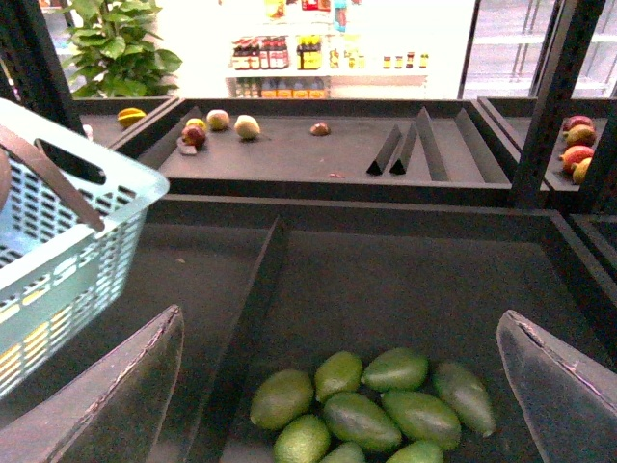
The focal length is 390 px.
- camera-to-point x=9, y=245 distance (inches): 21.0
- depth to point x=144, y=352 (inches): 3.1
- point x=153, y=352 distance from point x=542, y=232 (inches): 35.2
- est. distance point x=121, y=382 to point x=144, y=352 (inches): 0.3
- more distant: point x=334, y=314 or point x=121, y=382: point x=334, y=314
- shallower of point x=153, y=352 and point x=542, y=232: point x=153, y=352
